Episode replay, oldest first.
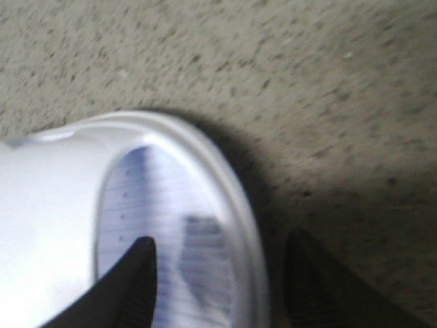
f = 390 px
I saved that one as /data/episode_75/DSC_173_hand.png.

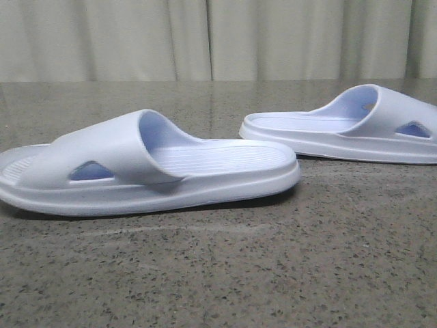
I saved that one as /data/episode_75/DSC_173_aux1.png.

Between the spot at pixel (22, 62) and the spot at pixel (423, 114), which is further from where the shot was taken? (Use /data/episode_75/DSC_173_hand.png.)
It would be the spot at pixel (22, 62).
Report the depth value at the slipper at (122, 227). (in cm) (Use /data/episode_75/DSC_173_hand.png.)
Maybe 14.2 centimetres.
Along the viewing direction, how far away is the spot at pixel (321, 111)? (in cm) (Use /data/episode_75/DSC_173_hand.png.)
Its depth is about 13.2 centimetres.
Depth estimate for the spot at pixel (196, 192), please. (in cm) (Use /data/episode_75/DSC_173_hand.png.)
Maybe 13.1 centimetres.
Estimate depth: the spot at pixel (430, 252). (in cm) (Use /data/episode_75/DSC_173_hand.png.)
Looks like 11.3 centimetres.
